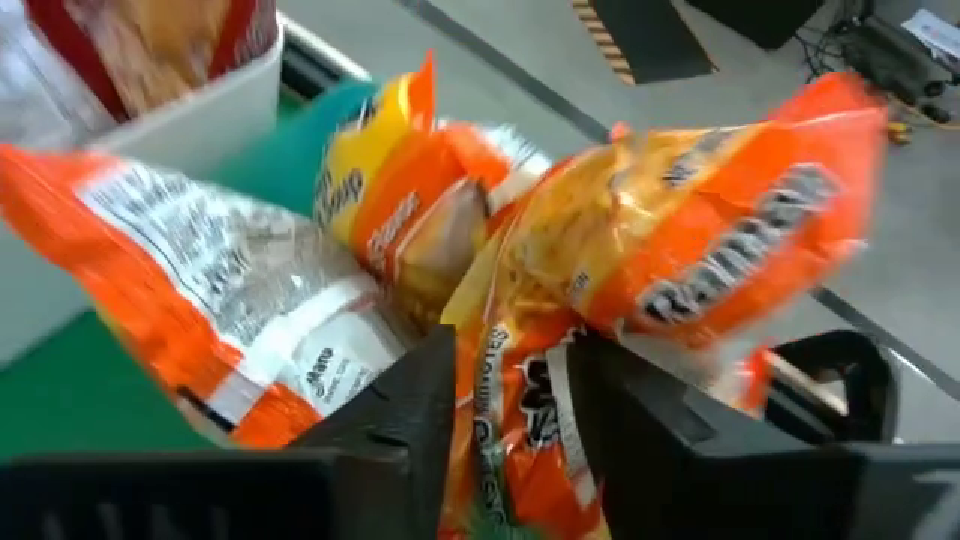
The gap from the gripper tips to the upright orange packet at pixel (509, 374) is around 0.016 m.
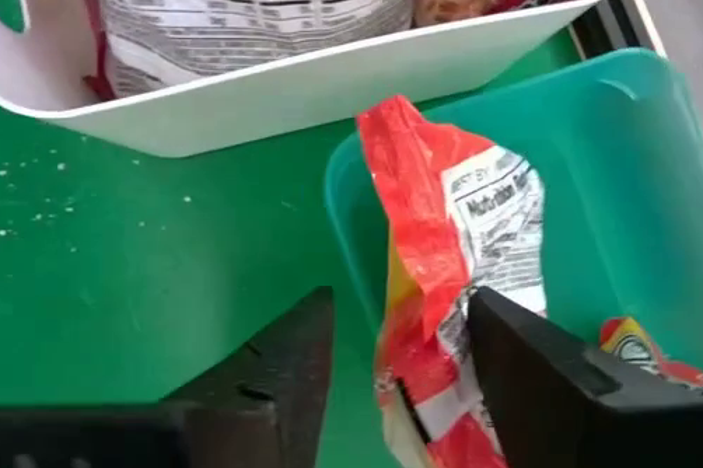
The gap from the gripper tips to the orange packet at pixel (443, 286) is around 0.017 m.
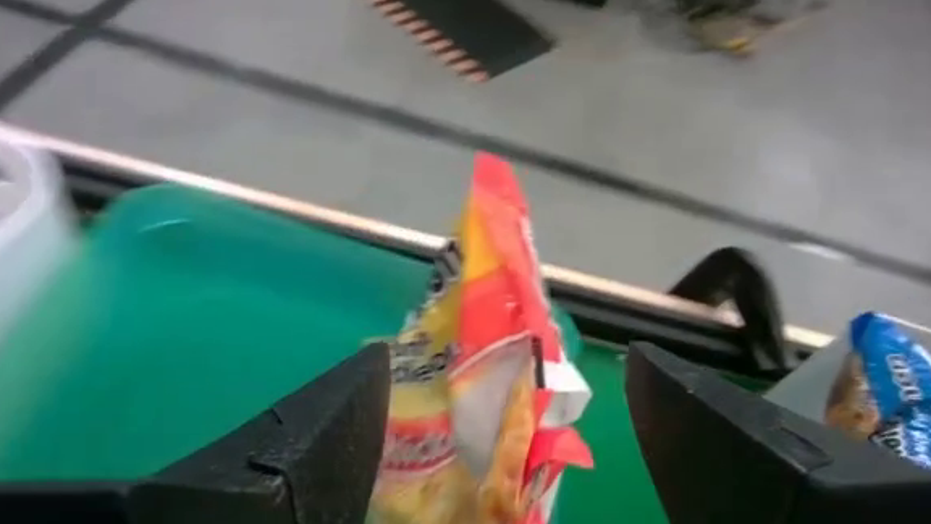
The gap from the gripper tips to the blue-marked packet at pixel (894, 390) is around 0.182 m.
